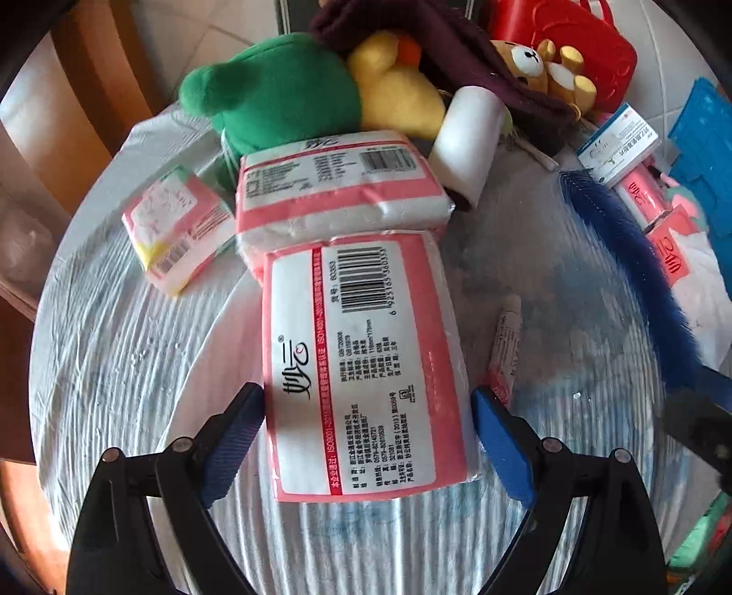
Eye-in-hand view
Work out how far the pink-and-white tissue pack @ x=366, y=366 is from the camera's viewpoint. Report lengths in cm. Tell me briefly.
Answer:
Roughly 10.5 cm from the viewpoint.
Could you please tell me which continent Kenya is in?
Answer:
Africa
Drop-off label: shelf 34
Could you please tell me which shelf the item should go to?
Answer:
It should go to shelf 34.
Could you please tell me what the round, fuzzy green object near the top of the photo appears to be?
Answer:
It appears to be a green plush toy.
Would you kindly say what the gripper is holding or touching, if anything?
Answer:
A pink-and-white wrapped pack
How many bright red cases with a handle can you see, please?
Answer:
One
